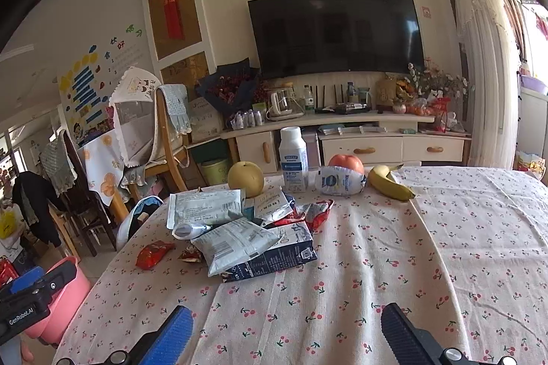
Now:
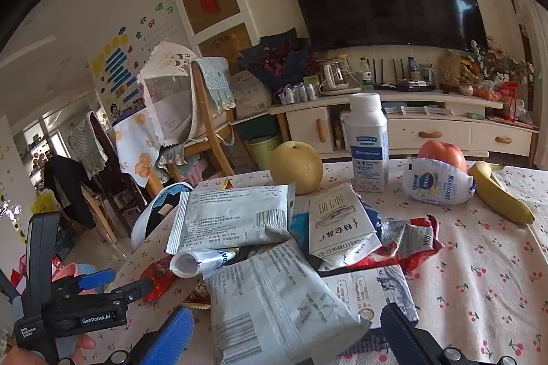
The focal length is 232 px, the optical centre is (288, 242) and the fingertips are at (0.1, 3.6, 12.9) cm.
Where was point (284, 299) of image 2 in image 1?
[242, 233]
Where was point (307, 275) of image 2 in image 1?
[253, 225]
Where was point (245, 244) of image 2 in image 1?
[216, 222]
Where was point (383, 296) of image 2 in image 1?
[294, 233]
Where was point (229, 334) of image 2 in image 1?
[216, 248]
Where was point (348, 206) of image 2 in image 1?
[275, 195]
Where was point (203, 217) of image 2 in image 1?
[188, 208]
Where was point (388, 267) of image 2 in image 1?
[298, 222]
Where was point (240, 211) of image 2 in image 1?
[212, 203]
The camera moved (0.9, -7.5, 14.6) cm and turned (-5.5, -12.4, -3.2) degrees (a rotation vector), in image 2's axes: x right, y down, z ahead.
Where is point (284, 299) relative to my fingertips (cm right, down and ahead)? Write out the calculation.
In image 1: (242, 233)
Lens distortion: small
Without the rotation = (242, 233) rotated by (5.5, 12.4, 3.2) degrees = (294, 210)
Parallax in y = 210 - 299 = -89 px
Pixels from centre = 210 - 242 = -32 px
Depth = (focal length * move down - pixels from centre * move ahead) / parallax = (232 * (-7.5) - (-32) * 14.6) / (-89) = (-1740 - (-467.2)) / (-89) = -1272.8 / (-89) = 14.3 cm
Right of the camera = (x - centre x) * depth / focal length = (284 - 288) * 14.3 / 232 = -0.2 cm
Down from the camera = (y - centre y) * depth / focal length = (299 - 242) * 14.3 / 232 = 3.5 cm
Offset = (right, down, depth) - fingertips = (-0.2, 3.5, 14.3) - (0.1, 3.6, 12.9) = (-0.3, -0.1, 1.4) cm
Between the fingers? maybe
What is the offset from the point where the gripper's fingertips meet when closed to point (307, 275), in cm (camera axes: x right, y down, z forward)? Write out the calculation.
In image 1: (253, 225)
Lens distortion: small
Without the rotation = (253, 225) rotated by (5.5, 12.4, 3.2) degrees = (305, 202)
Parallax in y = 202 - 275 = -73 px
Pixels from centre = 202 - 242 = -40 px
Depth = (focal length * move down - pixels from centre * move ahead) / parallax = (232 * (-7.5) - (-40) * 14.6) / (-73) = (-1740 - (-584)) / (-73) = -1156 / (-73) = 15.8 cm
Right of the camera = (x - centre x) * depth / focal length = (307 - 288) * 15.8 / 232 = 1.3 cm
Down from the camera = (y - centre y) * depth / focal length = (275 - 242) * 15.8 / 232 = 2.2 cm
Offset = (right, down, depth) - fingertips = (1.3, 2.2, 15.8) - (0.1, 3.6, 12.9) = (1.2, -1.4, 2.9) cm
Between the fingers? no
